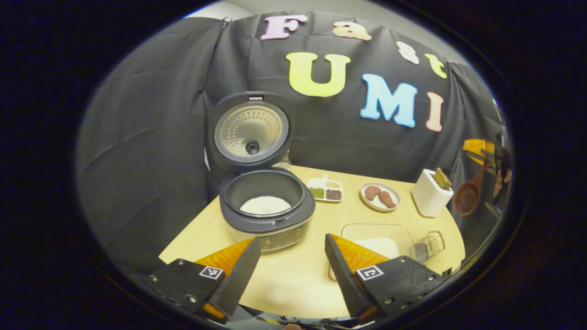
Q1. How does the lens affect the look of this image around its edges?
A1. The wide fisheye view bends the scene and leaves the edges and corners black.

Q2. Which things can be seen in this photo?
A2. A rice cooker with its lid open, a small divided dish, a plate of reddish-brown food, a clear tray, a white holder, colourful letters on a dark curtain, a light wooden table and two gripper fingers.

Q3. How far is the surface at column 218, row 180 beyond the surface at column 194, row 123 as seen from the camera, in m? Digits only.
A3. 0.337

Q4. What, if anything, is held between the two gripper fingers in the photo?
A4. Nothing

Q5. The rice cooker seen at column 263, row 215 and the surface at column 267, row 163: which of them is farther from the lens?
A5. surface at column 267, row 163

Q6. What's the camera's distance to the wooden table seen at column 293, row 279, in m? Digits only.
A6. 0.272

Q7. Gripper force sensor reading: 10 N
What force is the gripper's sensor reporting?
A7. 10 N

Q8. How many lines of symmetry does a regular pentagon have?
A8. A regular pentagon has five lines of symmetry.

